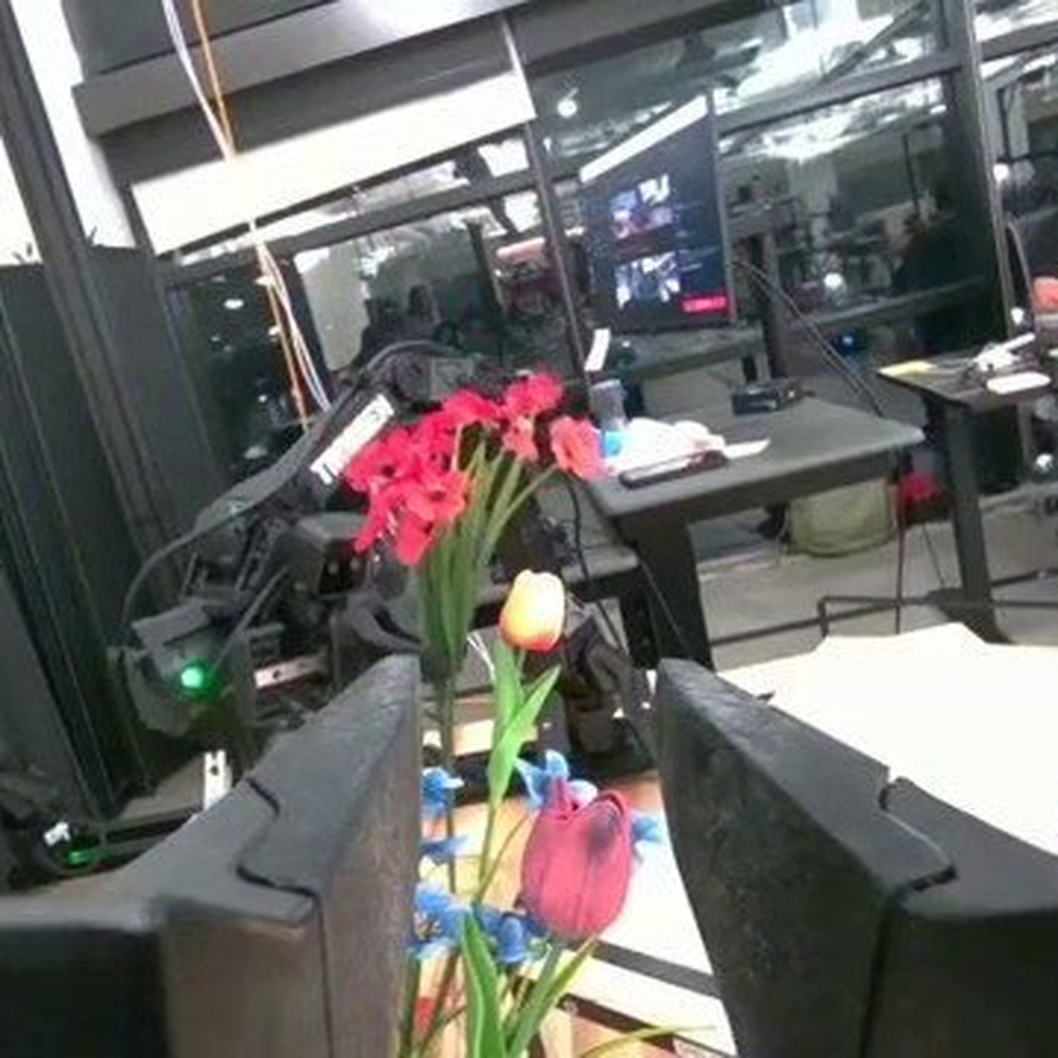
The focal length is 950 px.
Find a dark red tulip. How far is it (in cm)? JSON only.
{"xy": [577, 853], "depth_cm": 30.5}
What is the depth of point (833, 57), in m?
3.472
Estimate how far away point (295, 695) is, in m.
0.586
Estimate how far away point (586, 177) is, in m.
1.722
